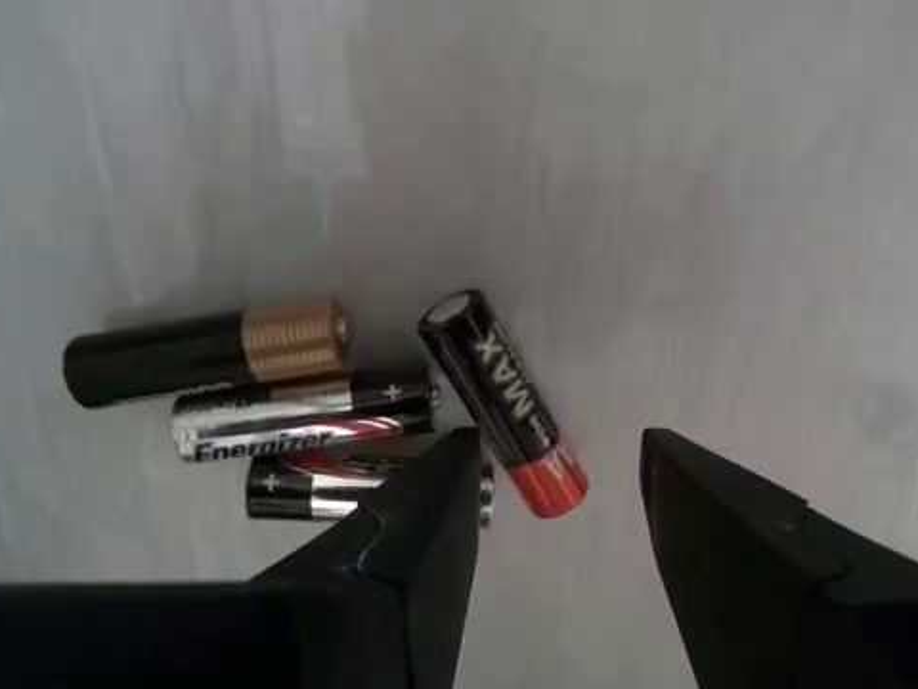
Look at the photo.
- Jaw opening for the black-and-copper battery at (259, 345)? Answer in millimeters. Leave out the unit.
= 13
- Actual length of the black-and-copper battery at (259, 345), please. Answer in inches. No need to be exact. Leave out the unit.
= 2
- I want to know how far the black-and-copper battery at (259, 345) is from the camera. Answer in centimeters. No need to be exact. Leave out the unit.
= 11
